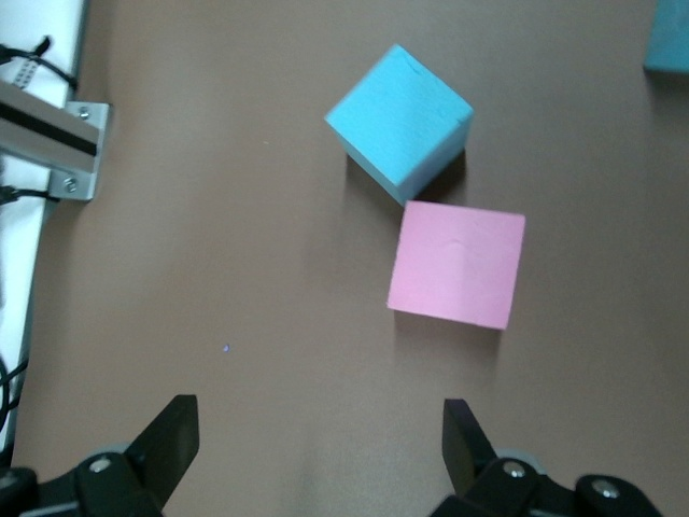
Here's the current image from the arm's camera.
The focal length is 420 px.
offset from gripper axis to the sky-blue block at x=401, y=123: 0.04 m right, then 0.13 m up
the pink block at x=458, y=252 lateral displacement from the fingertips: 0.07 m right
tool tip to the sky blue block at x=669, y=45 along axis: 0.10 m
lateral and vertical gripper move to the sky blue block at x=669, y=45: 0.20 m right, then 0.18 m up
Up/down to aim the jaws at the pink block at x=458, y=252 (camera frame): up
